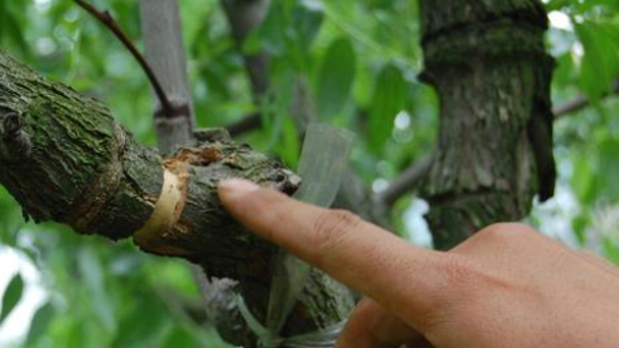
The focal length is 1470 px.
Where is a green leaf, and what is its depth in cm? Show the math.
Location: (386, 106)
Endpoints: (374, 151), (395, 67)
Size in pixels = sqrt((395 - 374)**2 + (151 - 67)**2) = 87 px
Physical size ~ 5.5 cm
Depth = focal length * physical size / size in pixels = 1470 * 5.5 / 87 = 92.9 cm
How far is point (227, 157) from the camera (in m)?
0.639
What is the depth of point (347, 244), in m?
0.584
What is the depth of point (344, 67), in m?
0.918
